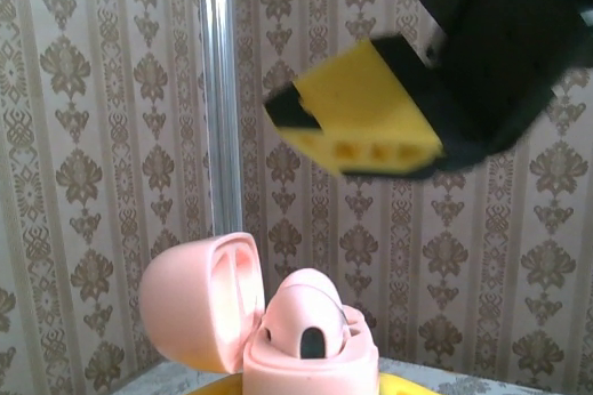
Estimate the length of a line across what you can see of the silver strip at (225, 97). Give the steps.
Actual span ≈ 5.4 cm
Opposite edges: (206, 99), (237, 97)
Span in the image = √((237 − 206)² + (99 − 97)²) = 31 px
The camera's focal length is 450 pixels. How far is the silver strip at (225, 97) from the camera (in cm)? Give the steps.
Depth = focal length × actual span / span in the image = 450 × 5.4 / 31 = 78.4 cm
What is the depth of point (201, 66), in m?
0.769
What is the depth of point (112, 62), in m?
0.607
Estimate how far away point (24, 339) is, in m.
0.530
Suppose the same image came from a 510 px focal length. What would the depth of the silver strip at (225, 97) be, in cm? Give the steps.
Depth = focal length × actual span / span in the image = 510 × 5.4 / 31 = 88.8 cm
